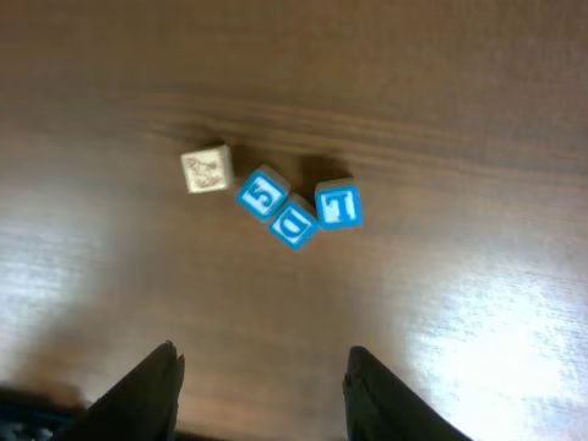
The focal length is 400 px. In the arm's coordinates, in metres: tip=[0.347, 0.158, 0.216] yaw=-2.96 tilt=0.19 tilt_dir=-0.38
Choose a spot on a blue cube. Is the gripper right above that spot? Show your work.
Blue cube: at (338, 201)
Going straight down, the gripper lands at: (309, 171)
Error right in the picture ≈ 0.023 m
Error up in the picture ≈ -0.012 m
Picture right, in the arm's axes = (cos(yaw), sin(yaw)) = (cos(-2.96), sin(-2.96)) = (-0.984, -0.181)
Picture up, in the arm's axes = (-sin(yaw), cos(yaw)) = (0.181, -0.984)
Move = error right × picture right + error up × picture up = 0.023 × (-0.984, -0.181) + (-0.012) × (0.181, -0.984) = (-0.025, 0.008) m
Goal = tip + move = (0.347, 0.158) + (-0.025, 0.008) = (0.322, 0.166) m
Distance to move = √((-0.025)² + 0.008²) = 0.026 m
Lined up (within 0.02 m)? 0.026 ≥ 0.02, so no
